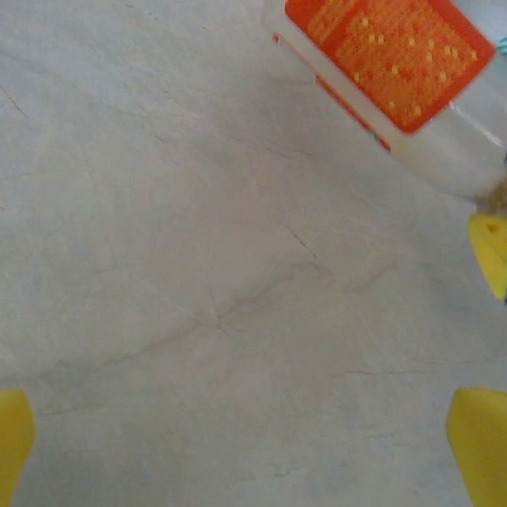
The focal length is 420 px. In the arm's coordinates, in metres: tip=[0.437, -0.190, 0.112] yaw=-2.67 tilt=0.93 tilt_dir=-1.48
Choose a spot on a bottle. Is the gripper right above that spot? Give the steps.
Bottle: at (409, 68)
Where the gripper would land: (139, 416)
Error right in the image ≈ 0.075 m
Error up in the image ≈ 0.129 m
Image right, in the arm's axes = (cos(yaw), sin(yaw)) = (cos(-2.67), sin(-2.67)) = (-0.891, -0.454)
Image up, in the arm's axes = (-sin(yaw), cos(yaw)) = (0.454, -0.891)
Move = error right × image right + error up × image up = 0.075 × (-0.891, -0.454) + 0.129 × (0.454, -0.891) = (-0.008, -0.149) m
New position = tip + move = (0.437, -0.190) + (-0.008, -0.149) = (0.429, -0.339) m
Length of the move = √((-0.008)² + (-0.149)²) = 0.149 m
Lined up (within 0.02 m)? 0.149 ≥ 0.02, so no
